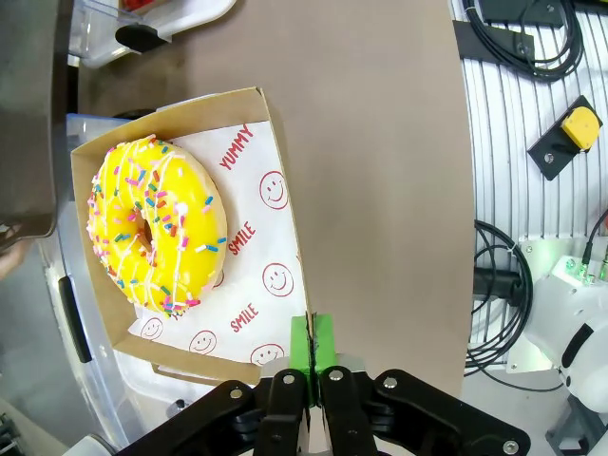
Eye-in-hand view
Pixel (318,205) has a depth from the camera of 15.7 inches.
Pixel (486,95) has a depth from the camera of 17.5 inches.
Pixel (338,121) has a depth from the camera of 14.8 inches.
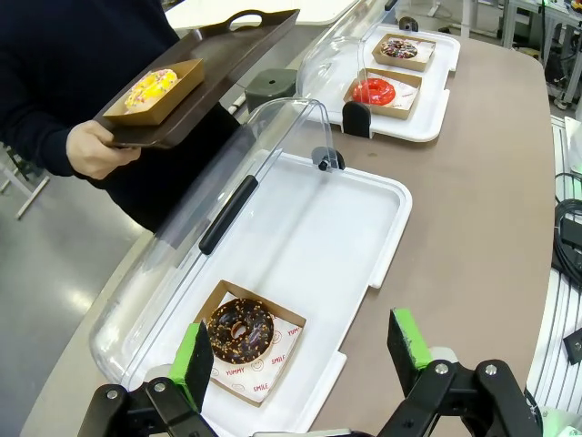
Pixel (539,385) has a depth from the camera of 16.3 inches.
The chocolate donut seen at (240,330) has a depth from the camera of 16.5 inches.
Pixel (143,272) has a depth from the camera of 13.1 inches.
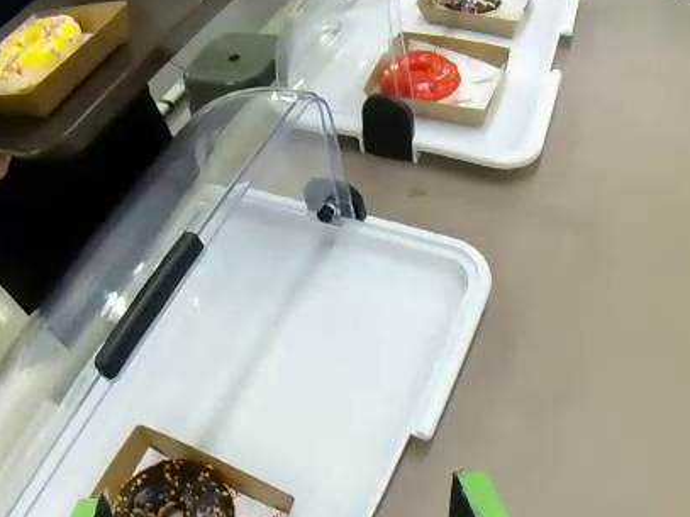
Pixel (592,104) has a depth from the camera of 26.5 inches.
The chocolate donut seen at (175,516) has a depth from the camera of 15.6 inches.
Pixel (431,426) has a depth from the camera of 17.0 inches.
